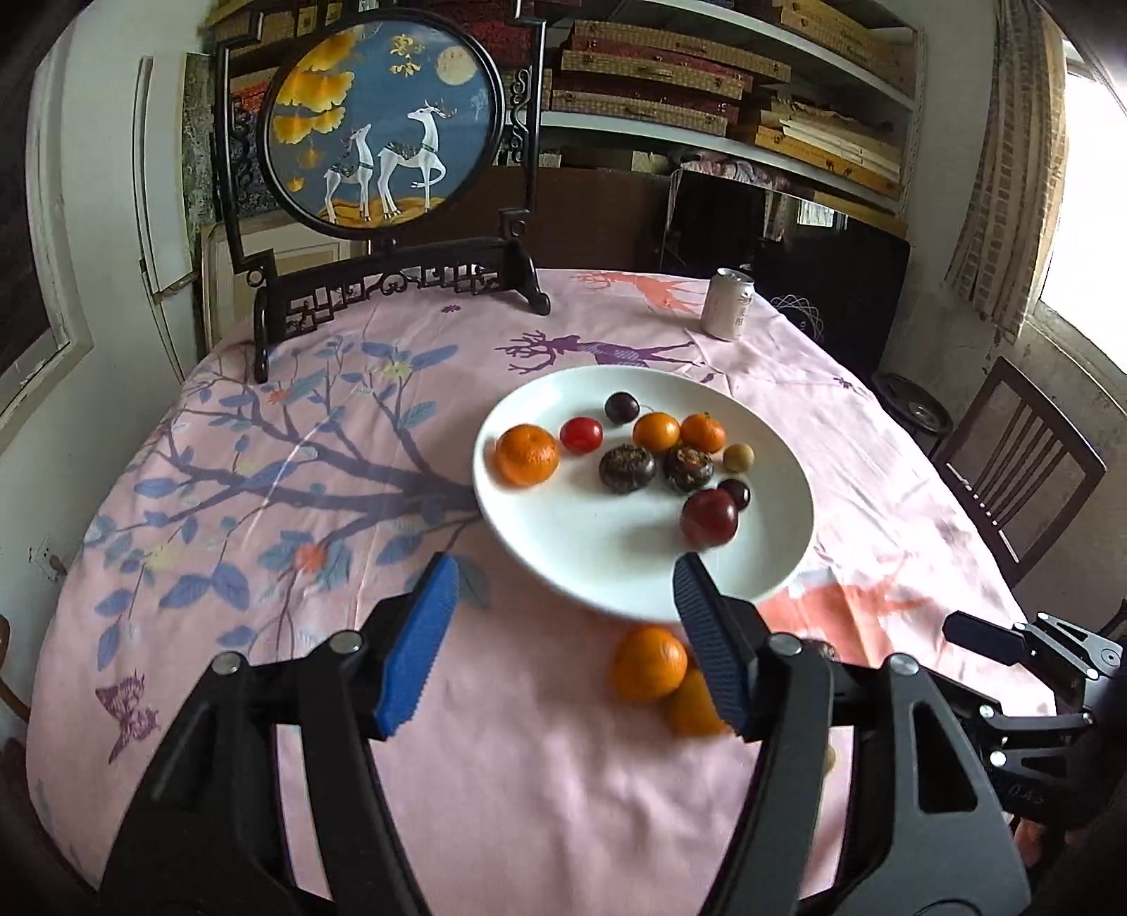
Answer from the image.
Operator: Measure the width of the orange near (526, 456) from the image.
A: 4.5cm B: 8.1cm
Robot: A
Operator: Determine the distance from the red tomato near (581, 434) to the orange near (526, 456).
A: 1.4cm B: 5.7cm C: 3.6cm D: 2.3cm
Robot: B
Operator: Which is the more distant of the red tomato near (581, 434) and the plate near (604, 548)?
A: the plate B: the red tomato
Robot: B
